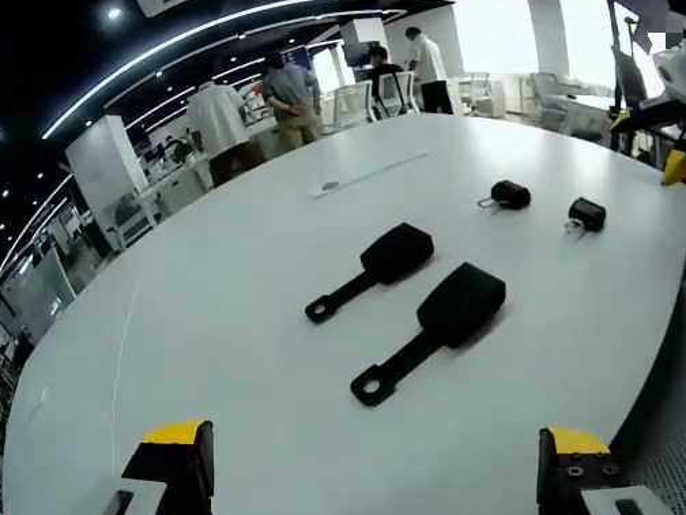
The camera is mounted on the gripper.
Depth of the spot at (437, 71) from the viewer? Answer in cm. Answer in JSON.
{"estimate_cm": 290.0}
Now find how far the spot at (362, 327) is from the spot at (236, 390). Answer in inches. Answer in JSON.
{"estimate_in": 5.8}
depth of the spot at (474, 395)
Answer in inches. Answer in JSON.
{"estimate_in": 7.4}
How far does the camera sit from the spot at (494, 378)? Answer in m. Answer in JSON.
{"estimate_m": 0.193}
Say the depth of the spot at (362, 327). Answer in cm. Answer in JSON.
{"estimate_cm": 27.8}
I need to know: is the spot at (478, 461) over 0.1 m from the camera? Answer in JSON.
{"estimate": true}
